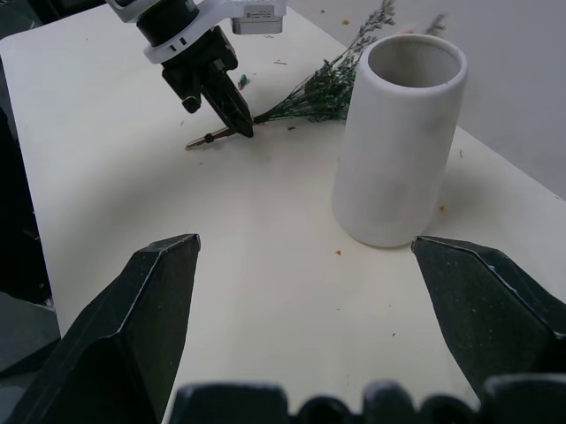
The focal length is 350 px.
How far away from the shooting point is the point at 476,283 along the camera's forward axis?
0.244 feet

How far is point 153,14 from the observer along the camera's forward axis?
25.1 centimetres

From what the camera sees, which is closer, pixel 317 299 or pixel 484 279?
pixel 484 279

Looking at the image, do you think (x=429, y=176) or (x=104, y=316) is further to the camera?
(x=429, y=176)

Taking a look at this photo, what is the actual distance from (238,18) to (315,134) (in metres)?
0.14

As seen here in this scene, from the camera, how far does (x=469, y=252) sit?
77mm

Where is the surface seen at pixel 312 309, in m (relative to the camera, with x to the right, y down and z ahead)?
(0.025, 0.073, 0.257)

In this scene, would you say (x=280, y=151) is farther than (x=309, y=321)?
Yes

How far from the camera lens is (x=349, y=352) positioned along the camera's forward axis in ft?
0.78

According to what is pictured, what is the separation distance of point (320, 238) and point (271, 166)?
9.4 centimetres

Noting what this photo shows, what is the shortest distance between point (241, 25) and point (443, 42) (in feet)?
0.51

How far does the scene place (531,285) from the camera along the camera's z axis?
6.7 cm

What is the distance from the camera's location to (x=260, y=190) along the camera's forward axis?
0.33m

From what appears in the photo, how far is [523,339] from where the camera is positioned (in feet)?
0.20

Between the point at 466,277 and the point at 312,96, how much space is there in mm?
325

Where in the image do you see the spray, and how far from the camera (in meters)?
(317, 88), 0.370 meters

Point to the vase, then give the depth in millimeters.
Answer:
(401, 132), 213 millimeters

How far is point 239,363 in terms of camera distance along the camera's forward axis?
237 mm

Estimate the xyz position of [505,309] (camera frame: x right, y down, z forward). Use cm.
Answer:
(4.4, 1.9, 6.6)
